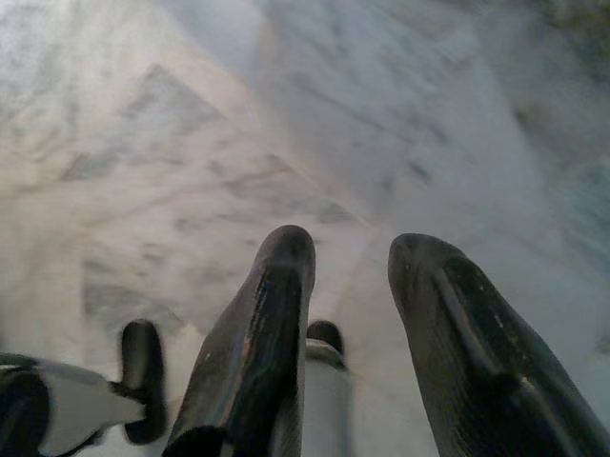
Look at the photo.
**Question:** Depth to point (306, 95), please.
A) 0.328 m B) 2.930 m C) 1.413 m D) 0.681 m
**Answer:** D

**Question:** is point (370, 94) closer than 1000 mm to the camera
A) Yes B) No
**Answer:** A

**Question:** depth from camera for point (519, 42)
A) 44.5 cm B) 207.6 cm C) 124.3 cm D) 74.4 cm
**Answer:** D

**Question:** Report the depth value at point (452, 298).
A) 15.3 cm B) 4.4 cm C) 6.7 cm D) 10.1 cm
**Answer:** C

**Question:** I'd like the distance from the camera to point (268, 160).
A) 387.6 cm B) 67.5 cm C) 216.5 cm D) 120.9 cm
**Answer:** B

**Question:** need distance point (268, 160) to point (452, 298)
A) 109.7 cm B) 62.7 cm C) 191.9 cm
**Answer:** B

